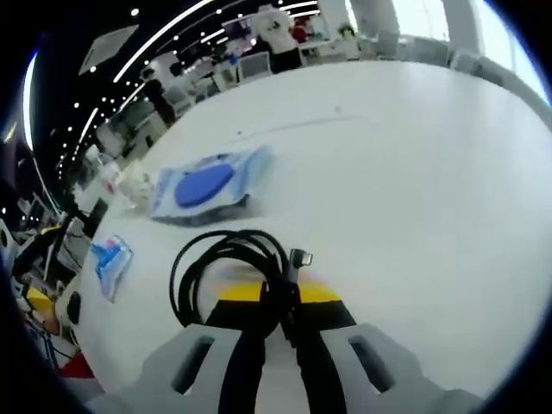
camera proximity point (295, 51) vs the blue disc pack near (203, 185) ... The blue disc pack near (203, 185).
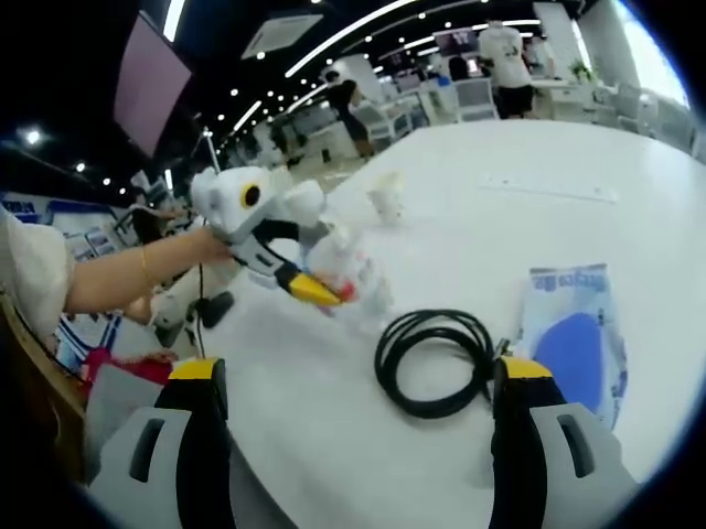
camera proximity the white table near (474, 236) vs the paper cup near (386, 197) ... The white table.
